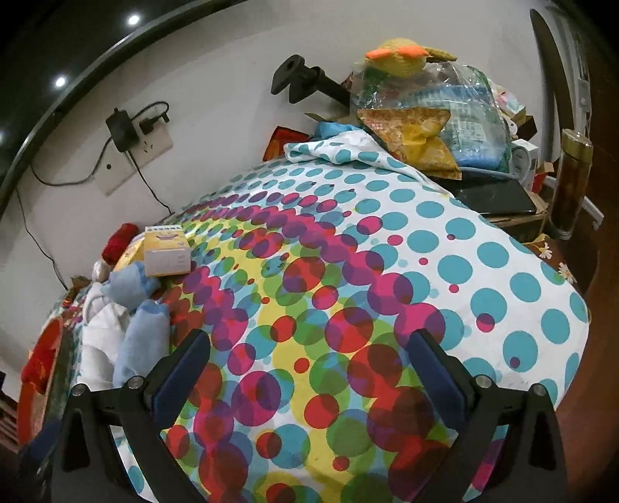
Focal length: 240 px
Q: The spot at pixel (400,380) or the box near (166,252): which one is nearer the camera?
A: The spot at pixel (400,380), I think.
Q: Please tell me the depth of the spot at pixel (286,354) as seen from the camera. A rough figure will do.
A: That's 138 millimetres.
Q: what is distance between the box near (166,252) and the spot at pixel (455,237)
A rough figure will do.
A: Close to 262 millimetres.
